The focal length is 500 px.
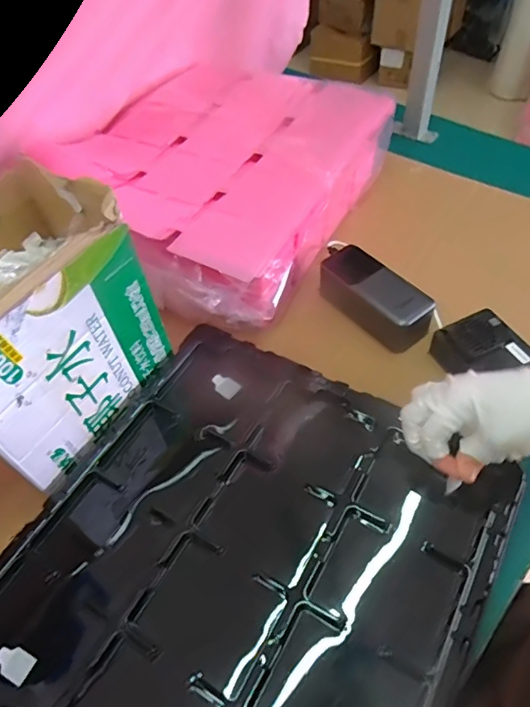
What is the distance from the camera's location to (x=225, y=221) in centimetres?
50.2

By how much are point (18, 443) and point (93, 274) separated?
0.144 metres

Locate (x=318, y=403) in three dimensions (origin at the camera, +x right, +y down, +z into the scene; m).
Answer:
(0.051, 0.048, 0.478)

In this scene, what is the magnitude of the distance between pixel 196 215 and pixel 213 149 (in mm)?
129

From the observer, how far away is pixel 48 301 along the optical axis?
359mm

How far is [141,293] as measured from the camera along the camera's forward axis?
0.445 m

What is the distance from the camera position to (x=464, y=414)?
377 mm

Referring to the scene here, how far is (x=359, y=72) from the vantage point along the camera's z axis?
2308 millimetres

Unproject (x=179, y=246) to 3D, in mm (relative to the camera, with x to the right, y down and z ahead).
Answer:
(-79, -98, 466)

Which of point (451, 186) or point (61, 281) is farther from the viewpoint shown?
point (451, 186)

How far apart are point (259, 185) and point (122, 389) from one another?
258 millimetres

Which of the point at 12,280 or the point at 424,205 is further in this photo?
the point at 424,205

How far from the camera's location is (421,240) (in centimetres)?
67.5

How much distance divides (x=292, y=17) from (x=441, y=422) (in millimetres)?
708

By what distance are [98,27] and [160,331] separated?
433 millimetres

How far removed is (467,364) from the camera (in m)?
0.488

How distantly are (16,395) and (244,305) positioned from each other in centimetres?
24.4

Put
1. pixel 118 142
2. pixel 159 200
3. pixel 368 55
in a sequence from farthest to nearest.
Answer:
pixel 368 55
pixel 118 142
pixel 159 200

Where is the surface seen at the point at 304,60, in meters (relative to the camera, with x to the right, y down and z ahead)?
(0.186, -1.384, 2.383)

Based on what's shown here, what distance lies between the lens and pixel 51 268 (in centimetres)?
35.7

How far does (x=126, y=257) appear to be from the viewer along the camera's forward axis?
0.409 metres

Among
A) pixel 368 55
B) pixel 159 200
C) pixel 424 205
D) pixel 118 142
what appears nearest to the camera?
pixel 159 200
